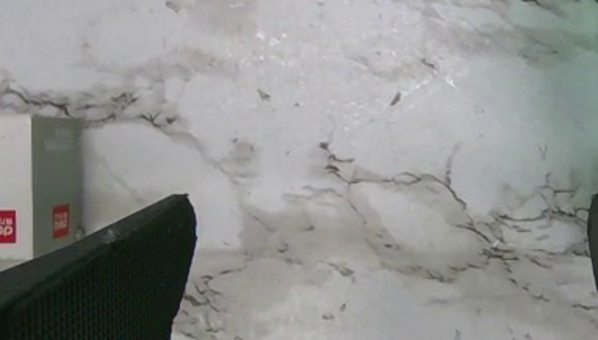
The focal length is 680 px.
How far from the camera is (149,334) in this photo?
13.2 centimetres

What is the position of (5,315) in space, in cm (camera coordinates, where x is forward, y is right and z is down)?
(9.1, -3.5, 1.7)

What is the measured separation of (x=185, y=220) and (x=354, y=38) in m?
0.152

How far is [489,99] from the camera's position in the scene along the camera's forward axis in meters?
0.271

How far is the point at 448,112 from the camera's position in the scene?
275 millimetres

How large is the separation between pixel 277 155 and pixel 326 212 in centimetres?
3.1

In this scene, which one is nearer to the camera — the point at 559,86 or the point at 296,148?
the point at 559,86

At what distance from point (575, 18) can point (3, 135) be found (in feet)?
0.744

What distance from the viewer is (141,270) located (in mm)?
128

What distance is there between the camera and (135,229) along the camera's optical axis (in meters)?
0.126

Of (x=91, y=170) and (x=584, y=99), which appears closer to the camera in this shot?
(x=584, y=99)

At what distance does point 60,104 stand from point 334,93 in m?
0.117

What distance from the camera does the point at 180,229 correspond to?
14.8cm

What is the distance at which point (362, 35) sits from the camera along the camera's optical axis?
0.919ft

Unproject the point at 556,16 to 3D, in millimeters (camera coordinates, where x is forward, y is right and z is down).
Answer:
(263, 106, -63)

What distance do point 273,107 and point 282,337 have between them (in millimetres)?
96

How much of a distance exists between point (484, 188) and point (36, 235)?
17.4 cm

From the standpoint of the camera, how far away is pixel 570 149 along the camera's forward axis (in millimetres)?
265

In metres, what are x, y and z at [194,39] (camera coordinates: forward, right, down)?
(0.295, -0.043, -0.055)

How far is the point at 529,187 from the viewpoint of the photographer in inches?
10.62
